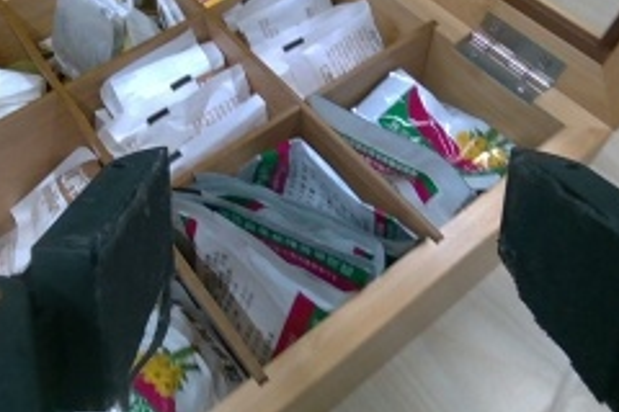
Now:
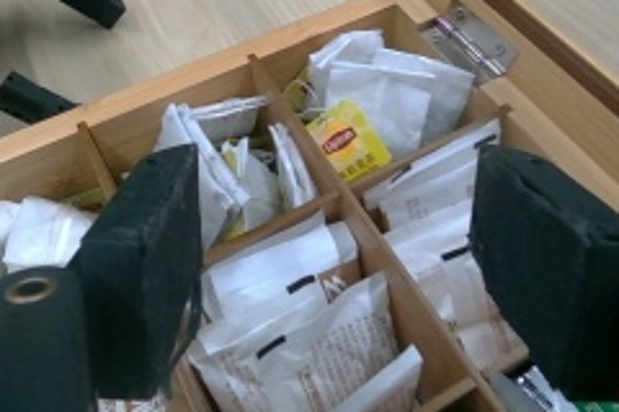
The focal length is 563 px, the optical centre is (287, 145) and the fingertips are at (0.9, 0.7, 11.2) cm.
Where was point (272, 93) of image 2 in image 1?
out of view
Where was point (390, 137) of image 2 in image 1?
out of view
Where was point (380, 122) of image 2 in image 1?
out of view
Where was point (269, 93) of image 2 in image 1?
out of view
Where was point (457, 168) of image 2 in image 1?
out of view
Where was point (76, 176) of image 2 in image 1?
[1, 50]
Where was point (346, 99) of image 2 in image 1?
out of view
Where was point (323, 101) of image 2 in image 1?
out of view
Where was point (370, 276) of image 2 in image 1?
[231, 67]
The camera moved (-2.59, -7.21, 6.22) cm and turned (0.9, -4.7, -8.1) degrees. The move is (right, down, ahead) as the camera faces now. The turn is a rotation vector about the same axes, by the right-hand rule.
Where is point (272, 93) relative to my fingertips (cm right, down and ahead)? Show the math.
Same point in image 1: out of view, so can't triangulate
Depth by eye ≈ 21.4 cm
Right of the camera = (x - centre x) · depth / focal length = (272 - 287) · 21.4 / 563 = -0.6 cm
Down from the camera = (y - centre y) · depth / focal length = (93 - 145) · 21.4 / 563 = -2.0 cm
Offset = (right, down, depth) - fingertips = (-0.6, -2.0, 21.4) - (0.9, 0.7, 11.2) = (-1.5, -2.7, 10.2) cm
Between the fingers? no
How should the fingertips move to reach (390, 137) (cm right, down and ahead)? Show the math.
Same point in image 1: out of view, so can't triangulate
Depth by eye ≈ 21.6 cm
Right of the camera = (x - centre x) · depth / focal length = (390 - 287) · 21.6 / 563 = 4.0 cm
Down from the camera = (y - centre y) · depth / focal length = (137 - 145) · 21.6 / 563 = -0.3 cm
Offset = (right, down, depth) - fingertips = (4.0, -0.3, 21.6) - (0.9, 0.7, 11.2) = (3.1, -1.0, 10.4) cm
Between the fingers? no
